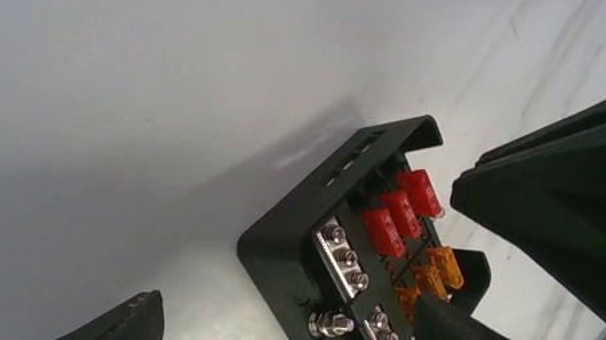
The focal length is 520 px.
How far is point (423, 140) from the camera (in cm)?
21.1
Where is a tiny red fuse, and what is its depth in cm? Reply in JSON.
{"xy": [395, 200], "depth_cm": 19.0}
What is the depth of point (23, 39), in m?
0.14
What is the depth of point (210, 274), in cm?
17.6
